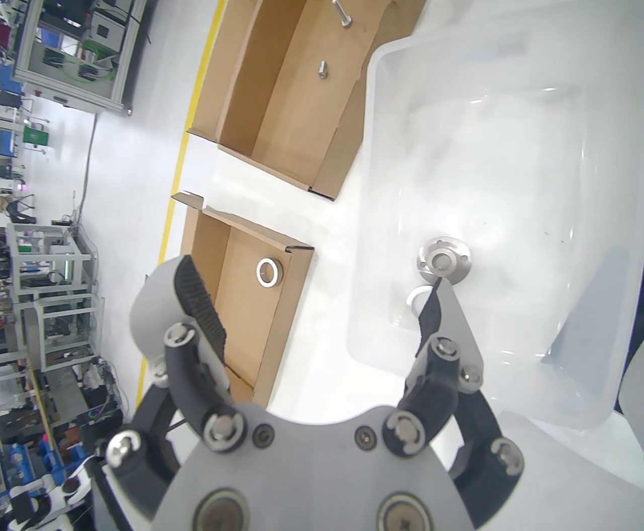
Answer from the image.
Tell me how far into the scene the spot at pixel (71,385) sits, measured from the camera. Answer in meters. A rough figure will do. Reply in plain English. I'd say 2.9m.
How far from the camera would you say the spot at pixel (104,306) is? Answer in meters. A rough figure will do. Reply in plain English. Estimated at 2.9m.
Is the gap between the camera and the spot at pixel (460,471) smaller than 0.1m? Yes.
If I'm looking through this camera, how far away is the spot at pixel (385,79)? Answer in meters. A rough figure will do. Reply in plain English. Roughly 0.2m.
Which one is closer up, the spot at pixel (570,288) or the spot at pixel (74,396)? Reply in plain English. I'd say the spot at pixel (570,288).
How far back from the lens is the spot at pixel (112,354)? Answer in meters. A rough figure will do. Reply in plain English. Roughly 2.9m.
